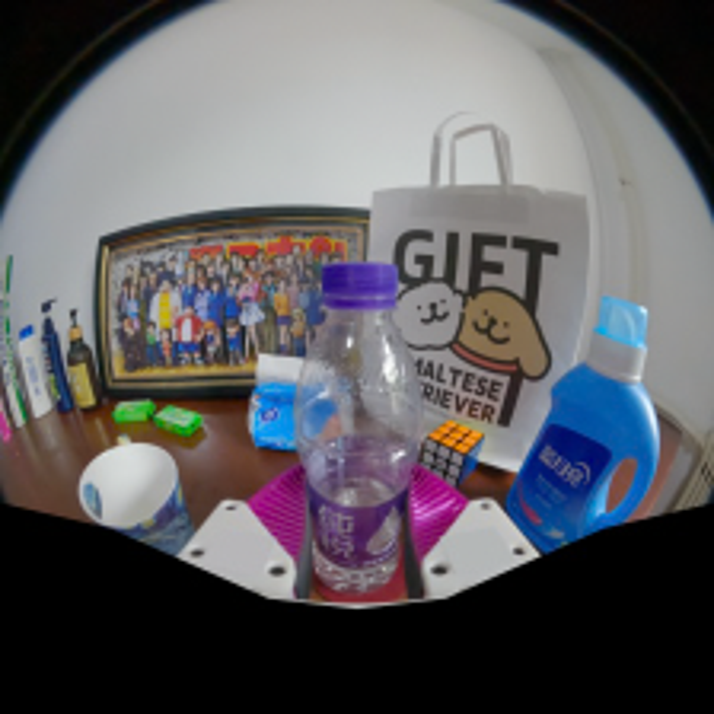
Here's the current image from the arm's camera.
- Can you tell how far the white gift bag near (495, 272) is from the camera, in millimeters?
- 267 mm
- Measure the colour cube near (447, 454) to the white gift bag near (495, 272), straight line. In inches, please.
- 8.0 in
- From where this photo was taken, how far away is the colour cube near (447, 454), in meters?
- 0.279 m
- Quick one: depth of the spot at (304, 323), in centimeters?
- 49.2 cm
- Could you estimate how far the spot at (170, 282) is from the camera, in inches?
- 16.4 in
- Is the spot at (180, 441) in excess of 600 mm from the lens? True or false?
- false
